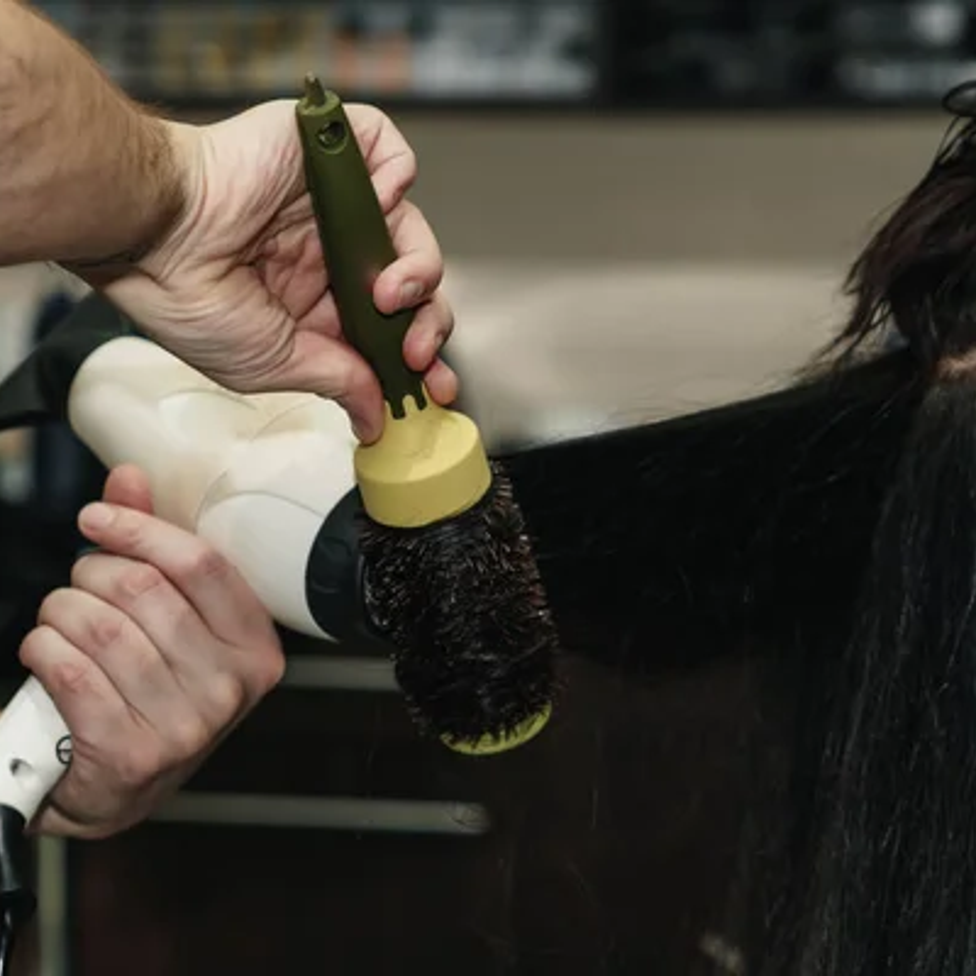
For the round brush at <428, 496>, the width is 49 millimetres.
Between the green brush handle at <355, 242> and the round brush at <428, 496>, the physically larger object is the round brush.
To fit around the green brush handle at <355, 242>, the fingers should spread 22 millimetres.
